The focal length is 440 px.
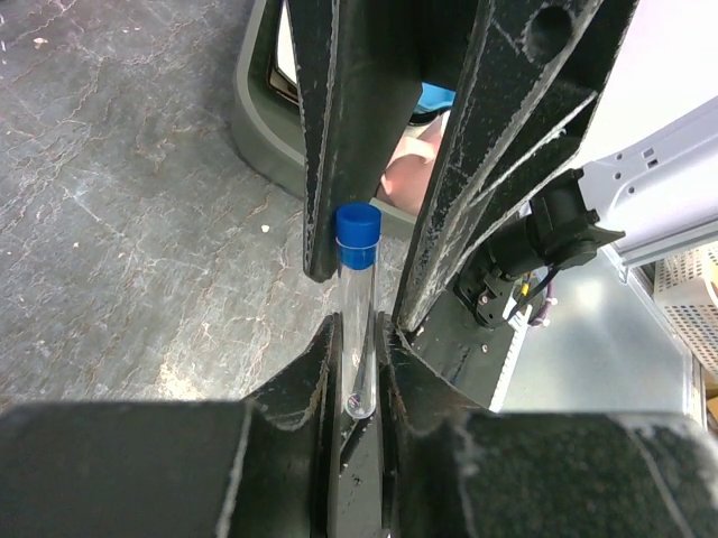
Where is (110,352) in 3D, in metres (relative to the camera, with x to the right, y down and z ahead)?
(-0.158, 0.051, 0.270)

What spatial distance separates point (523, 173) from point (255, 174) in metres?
0.29

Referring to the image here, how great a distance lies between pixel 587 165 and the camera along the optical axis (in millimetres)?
424

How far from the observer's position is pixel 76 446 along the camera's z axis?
0.03 m

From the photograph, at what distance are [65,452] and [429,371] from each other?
0.07 m

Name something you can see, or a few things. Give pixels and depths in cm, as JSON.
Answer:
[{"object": "blue cap", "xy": [359, 233], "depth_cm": 12.0}]

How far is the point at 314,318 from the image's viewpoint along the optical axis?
0.37 meters

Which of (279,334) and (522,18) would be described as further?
(279,334)

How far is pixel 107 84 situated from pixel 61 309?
0.18 meters

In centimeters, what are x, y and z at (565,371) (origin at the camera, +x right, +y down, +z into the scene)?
(25.6, 12.9, 55.8)

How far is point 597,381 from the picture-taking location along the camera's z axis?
59.5 cm

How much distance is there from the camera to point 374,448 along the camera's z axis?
1.169 feet

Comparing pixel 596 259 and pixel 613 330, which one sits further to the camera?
pixel 596 259

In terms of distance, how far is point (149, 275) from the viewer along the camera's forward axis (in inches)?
11.79

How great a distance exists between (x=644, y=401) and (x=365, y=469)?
20.73 inches

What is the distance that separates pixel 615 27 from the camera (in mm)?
95

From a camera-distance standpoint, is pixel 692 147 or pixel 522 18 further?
pixel 692 147

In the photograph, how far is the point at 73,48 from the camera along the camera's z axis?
32.0cm
